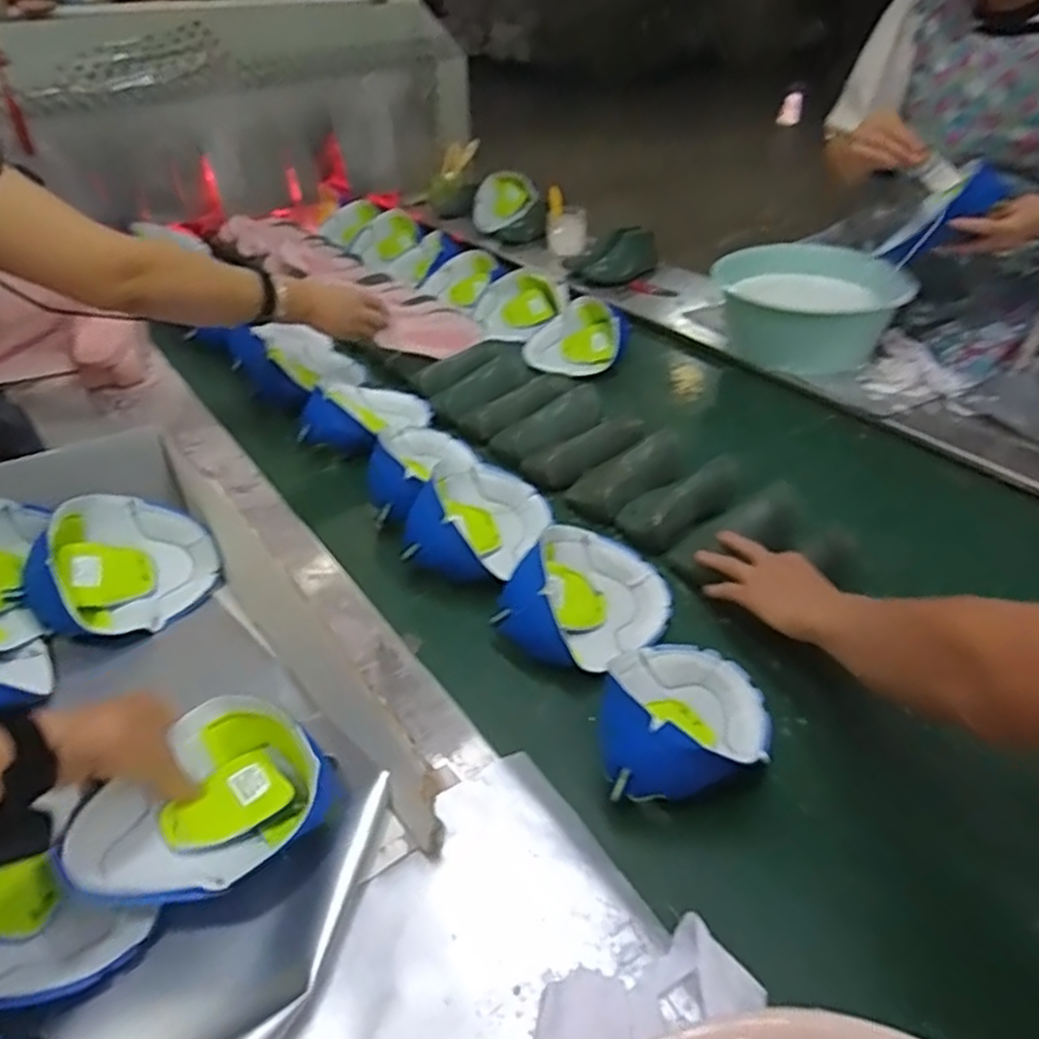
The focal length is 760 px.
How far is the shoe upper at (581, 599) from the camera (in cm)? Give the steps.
Edge pixels: (531, 549), (653, 643)
Physical size ≈ 16.0 cm
Apparent size = √((653 − 531)² + (643 − 549)²) = 154 px
Distance from the camera = focal length × physical size / apparent size = 760 × 16.0 / 154 = 79.0 cm
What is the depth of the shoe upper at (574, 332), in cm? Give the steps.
Edge pixels: (523, 345), (622, 344)
Physical size ≈ 17.0 cm
Apparent size = √((622 − 523)² + (345 − 344)²) = 99 px
Distance from the camera = focal length × physical size / apparent size = 760 × 17.0 / 99 = 130.5 cm
